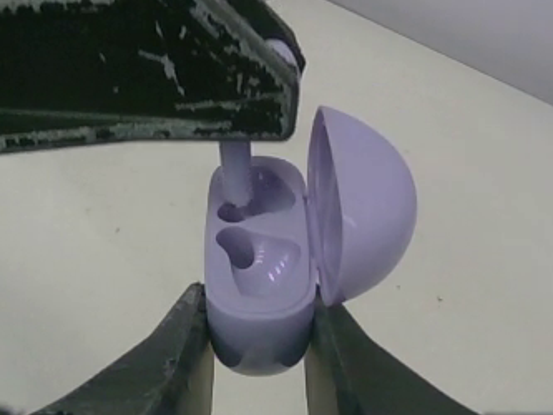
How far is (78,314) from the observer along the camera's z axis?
16.28 inches

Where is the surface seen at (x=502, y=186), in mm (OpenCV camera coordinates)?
(185, -17, 532)

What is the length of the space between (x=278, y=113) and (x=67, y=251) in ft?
1.25

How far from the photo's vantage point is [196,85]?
0.358 feet

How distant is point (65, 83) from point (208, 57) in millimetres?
24

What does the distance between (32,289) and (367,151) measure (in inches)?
14.42

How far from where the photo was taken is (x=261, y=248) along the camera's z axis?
0.12 m

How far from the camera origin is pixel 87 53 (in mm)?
104

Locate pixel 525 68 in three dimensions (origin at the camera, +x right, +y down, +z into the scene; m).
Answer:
(0.257, -0.143, 0.672)

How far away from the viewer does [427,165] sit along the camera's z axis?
0.55m

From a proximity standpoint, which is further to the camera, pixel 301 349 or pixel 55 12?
pixel 301 349

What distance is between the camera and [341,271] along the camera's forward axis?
107 mm

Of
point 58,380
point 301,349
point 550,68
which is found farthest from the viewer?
point 550,68

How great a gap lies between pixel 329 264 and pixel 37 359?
1.063 feet

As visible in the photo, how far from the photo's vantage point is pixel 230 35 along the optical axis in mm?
106

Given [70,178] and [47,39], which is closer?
[47,39]

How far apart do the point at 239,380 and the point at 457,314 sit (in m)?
0.15

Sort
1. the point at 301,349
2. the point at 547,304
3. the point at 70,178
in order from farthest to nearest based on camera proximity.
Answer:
the point at 70,178 → the point at 547,304 → the point at 301,349

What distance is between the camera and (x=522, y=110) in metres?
0.63

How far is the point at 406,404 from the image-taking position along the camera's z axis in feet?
0.27

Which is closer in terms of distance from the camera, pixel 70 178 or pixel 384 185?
pixel 384 185

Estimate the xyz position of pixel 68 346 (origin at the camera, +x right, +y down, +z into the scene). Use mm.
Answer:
(-128, 86, 394)
